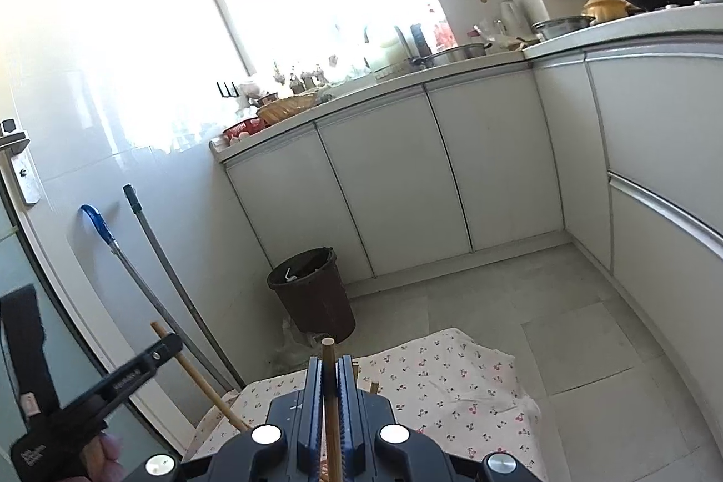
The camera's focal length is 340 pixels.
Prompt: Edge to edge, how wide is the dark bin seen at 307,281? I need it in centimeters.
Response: roughly 21.3 cm

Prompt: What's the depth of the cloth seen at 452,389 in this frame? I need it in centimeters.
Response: roughly 50.8 cm

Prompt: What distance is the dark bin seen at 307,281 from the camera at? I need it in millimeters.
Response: roughly 1082 mm

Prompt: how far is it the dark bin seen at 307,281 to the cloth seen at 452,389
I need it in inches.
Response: roughly 25.9 in

